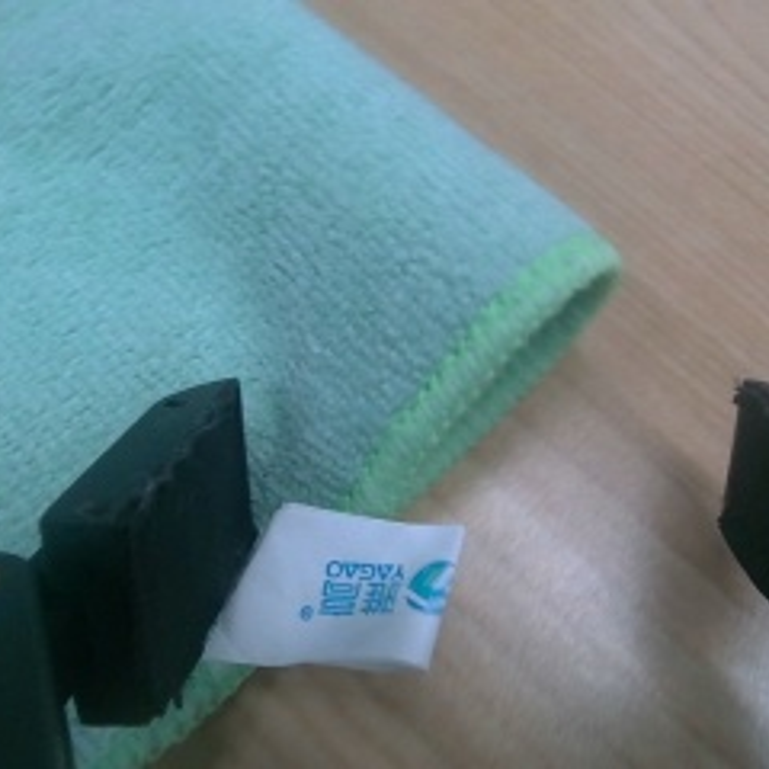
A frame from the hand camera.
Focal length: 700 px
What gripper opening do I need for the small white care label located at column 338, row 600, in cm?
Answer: 2.3
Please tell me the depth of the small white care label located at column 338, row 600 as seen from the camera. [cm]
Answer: 8.0
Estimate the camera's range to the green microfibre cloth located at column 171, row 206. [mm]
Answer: 99
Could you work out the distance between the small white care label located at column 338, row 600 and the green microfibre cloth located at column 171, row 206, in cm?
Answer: 6.0
